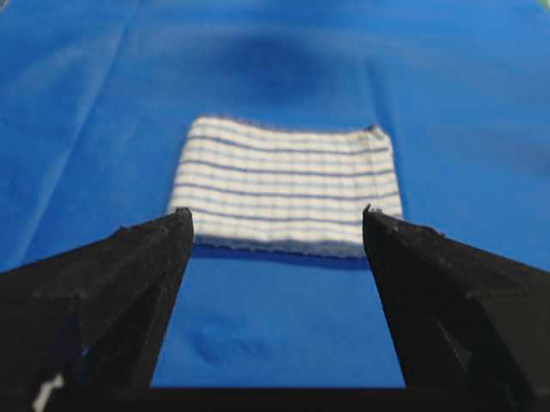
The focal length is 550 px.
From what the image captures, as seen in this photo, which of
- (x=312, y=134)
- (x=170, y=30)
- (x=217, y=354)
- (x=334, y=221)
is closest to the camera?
(x=217, y=354)

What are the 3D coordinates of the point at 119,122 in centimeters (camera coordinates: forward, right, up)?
(50.9, -13.9, 7.4)

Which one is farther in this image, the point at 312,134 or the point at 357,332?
the point at 312,134

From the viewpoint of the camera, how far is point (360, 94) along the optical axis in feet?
1.792

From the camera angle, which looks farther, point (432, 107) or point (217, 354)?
point (432, 107)

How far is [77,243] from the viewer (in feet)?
1.342

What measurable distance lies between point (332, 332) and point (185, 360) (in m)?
0.099

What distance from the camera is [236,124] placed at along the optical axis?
1.588 ft

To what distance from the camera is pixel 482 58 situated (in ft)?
1.959

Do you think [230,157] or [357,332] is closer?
[357,332]

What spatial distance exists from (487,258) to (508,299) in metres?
0.020

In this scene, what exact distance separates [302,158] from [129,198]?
14.8 centimetres

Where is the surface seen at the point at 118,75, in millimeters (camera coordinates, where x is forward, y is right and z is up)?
(561, -155, 129)

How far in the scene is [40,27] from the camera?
2.047 feet

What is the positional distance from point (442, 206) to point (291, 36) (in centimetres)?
28.5

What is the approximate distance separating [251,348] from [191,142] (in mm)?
190

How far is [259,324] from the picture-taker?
37.1 cm

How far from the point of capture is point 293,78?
56.3 centimetres

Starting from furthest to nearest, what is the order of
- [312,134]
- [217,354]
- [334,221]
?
[312,134] > [334,221] > [217,354]

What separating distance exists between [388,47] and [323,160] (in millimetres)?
213

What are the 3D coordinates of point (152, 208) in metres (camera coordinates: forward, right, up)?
(0.435, -0.092, -0.006)

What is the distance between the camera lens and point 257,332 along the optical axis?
0.367m

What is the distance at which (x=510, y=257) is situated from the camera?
16.19 inches
